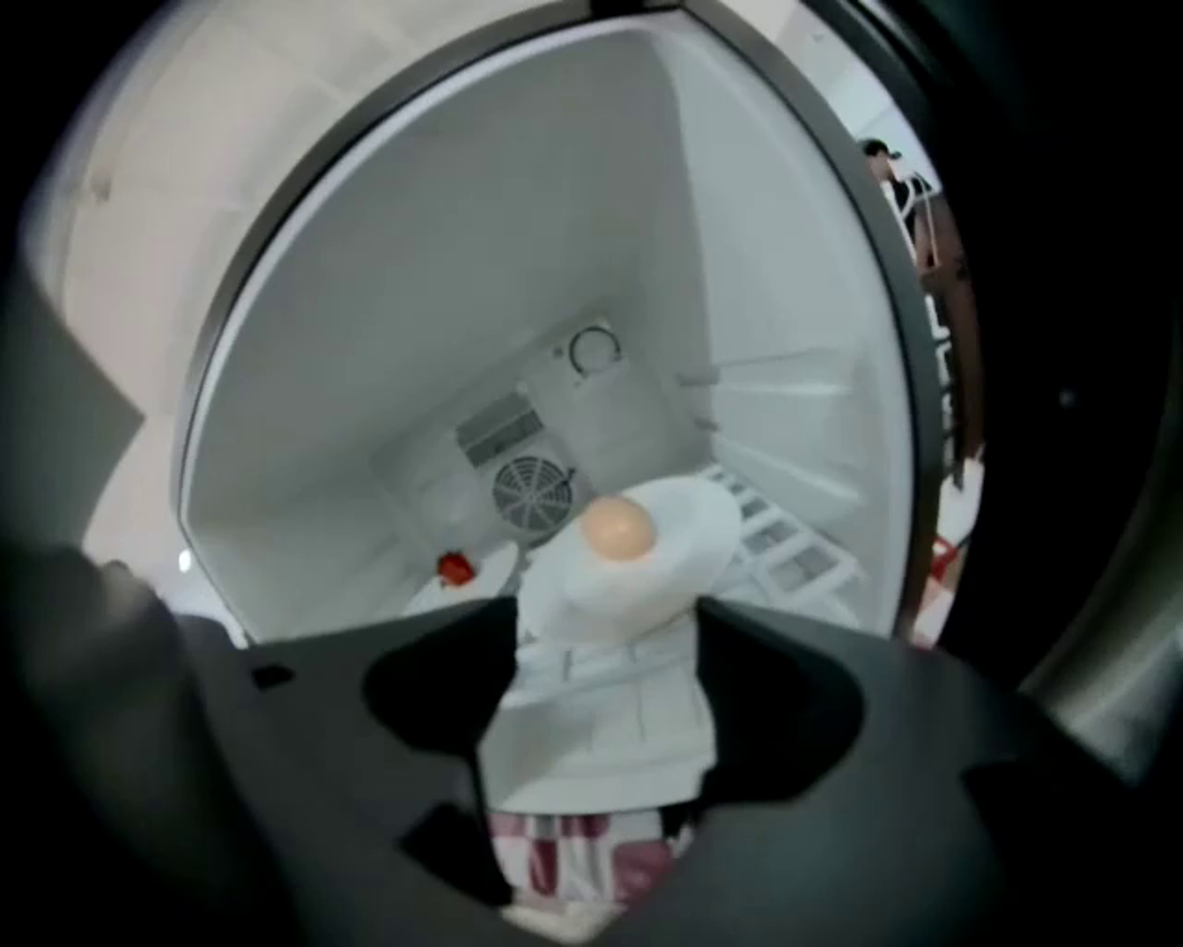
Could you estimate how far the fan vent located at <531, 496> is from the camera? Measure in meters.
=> About 0.278 meters.
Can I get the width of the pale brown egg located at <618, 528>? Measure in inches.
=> Around 1.7 inches across.
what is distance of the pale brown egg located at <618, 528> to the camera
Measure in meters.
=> It's about 0.158 meters away.
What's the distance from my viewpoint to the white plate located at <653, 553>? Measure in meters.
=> Approximately 0.171 meters.
